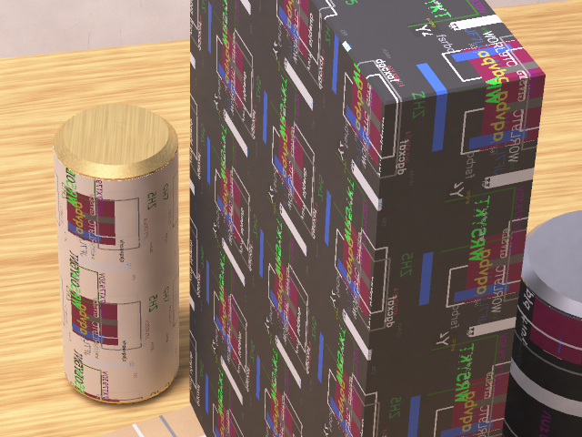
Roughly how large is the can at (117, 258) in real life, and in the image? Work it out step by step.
True size ≈ 13.9 cm
Opposite edges: (114, 104), (121, 403)
Apparent size = √((121 - 114)² + (403 - 104)²) = 299 px
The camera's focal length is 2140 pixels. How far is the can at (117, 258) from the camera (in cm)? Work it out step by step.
Depth = focal length × true size / apparent size = 2140 × 13.9 / 299 = 99.5 cm
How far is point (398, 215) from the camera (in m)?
0.683
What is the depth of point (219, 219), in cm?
86.0
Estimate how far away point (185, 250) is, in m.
1.061
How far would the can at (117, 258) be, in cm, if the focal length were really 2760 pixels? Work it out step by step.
Depth = focal length × true size / apparent size = 2760 × 13.9 / 299 = 128.3 cm
